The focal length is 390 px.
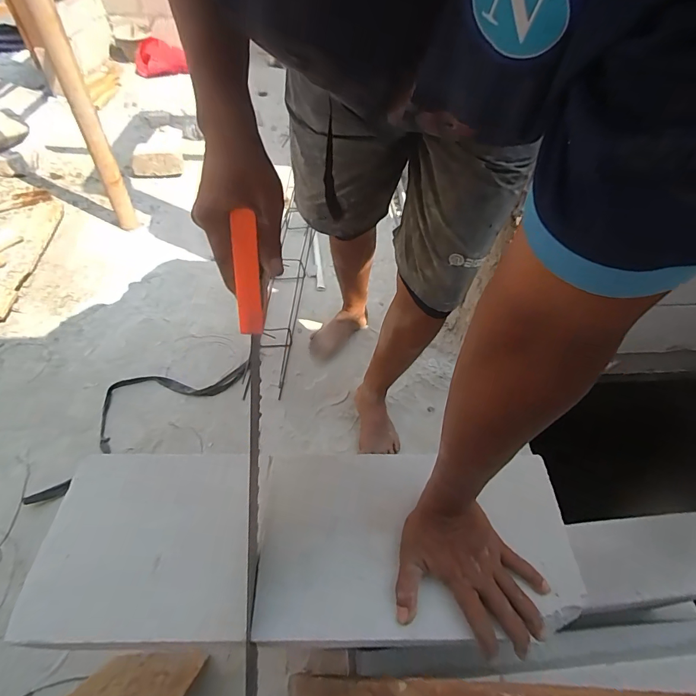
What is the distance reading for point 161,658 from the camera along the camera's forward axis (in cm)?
70.1

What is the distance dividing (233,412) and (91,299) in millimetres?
701

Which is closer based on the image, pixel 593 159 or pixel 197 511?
pixel 593 159

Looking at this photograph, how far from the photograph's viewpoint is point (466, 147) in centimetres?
50.8

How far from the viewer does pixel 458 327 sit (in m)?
1.212

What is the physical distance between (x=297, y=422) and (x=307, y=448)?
8.2 cm

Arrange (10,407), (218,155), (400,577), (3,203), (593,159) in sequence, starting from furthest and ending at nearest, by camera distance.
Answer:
(3,203) > (10,407) > (400,577) > (218,155) > (593,159)

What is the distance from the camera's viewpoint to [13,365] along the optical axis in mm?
1139

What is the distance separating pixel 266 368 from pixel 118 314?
1.783 ft

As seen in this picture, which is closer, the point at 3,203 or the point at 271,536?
the point at 271,536

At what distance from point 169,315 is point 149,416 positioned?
0.382m

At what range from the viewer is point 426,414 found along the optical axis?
105.2 cm

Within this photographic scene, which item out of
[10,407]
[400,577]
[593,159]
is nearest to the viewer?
[593,159]

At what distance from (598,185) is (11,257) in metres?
1.774

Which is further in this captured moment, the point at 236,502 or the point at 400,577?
the point at 236,502

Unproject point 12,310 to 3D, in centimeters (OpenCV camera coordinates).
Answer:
(-106.1, -11.9, 126.9)

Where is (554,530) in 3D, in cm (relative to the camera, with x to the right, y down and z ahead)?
(25.8, 22.8, 48.4)

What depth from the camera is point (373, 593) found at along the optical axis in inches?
16.49

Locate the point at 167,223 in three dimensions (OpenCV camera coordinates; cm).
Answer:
(-71.2, -48.8, 157.9)

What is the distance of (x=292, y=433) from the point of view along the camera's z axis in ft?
3.292

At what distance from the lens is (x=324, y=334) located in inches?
46.29

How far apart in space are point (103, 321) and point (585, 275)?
1381mm

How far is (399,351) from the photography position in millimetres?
789
